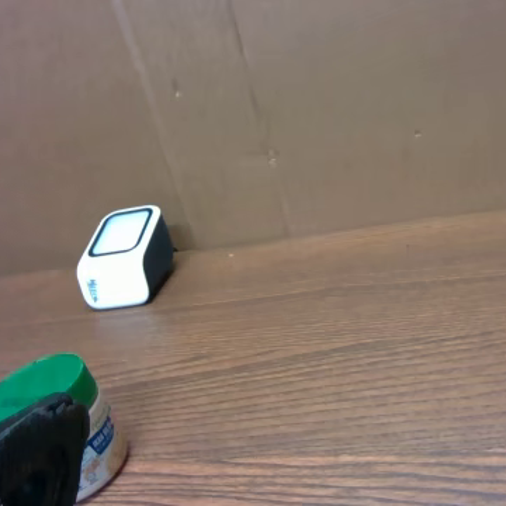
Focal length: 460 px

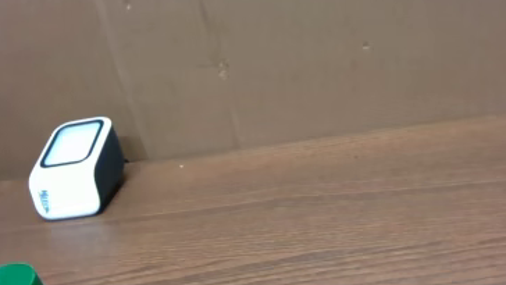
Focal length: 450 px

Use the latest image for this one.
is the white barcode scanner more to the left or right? left
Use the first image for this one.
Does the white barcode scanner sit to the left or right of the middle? left
